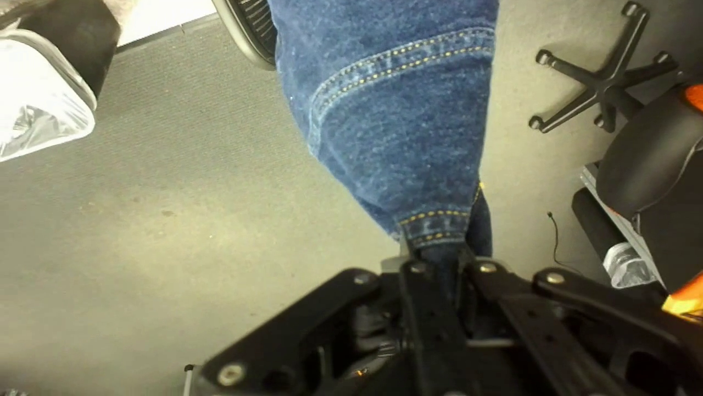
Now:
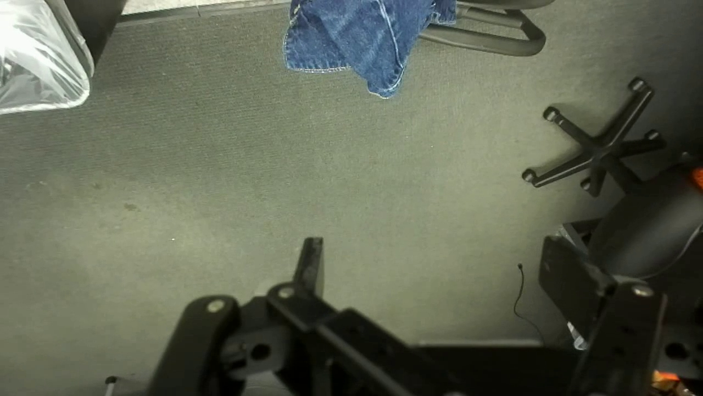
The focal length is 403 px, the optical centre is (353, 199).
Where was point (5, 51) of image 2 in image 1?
[26, 100]
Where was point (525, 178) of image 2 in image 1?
[532, 126]
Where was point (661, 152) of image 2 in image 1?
[676, 73]
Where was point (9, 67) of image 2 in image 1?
[31, 112]
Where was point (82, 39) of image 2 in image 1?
[80, 78]
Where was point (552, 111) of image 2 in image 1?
[544, 54]
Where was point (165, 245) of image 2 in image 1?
[205, 242]
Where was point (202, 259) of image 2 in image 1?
[240, 250]
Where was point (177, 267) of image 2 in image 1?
[220, 261]
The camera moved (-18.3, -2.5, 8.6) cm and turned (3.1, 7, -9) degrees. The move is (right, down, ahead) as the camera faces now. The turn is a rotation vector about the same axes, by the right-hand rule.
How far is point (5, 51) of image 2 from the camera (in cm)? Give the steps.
In image 1: (26, 100)
Lens distortion: small
With the camera's turn undone = (26, 100) rotated by (-3.1, -7, 9) degrees = (-38, 54)
Disparity in x = -38 - 5 = -43 px
Pixels from centre = -38 - 353 = -391 px
Depth = (focal length × move right - pixels from centre × move ahead) / disparity = (403 × (-18.3) - (-391) × 8.6) / (-43) = (-7374.9 - (-3362.6)) / (-43) = -4012.3 / (-43) = 93.3 cm
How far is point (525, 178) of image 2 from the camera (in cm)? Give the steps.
In image 1: (532, 126)
Lens distortion: small
With the camera's turn undone = (532, 126) rotated by (-3.1, -7, 9) degrees = (482, 175)
Disparity in x = 482 - 525 = -43 px
Pixels from centre = 482 - 353 = 129 px
Depth = (focal length × move right - pixels from centre × move ahead) / disparity = (403 × (-18.3) - 129 × 8.6) / (-43) = (-7374.9 - 1109.4) / (-43) = -8484.3 / (-43) = 197.3 cm
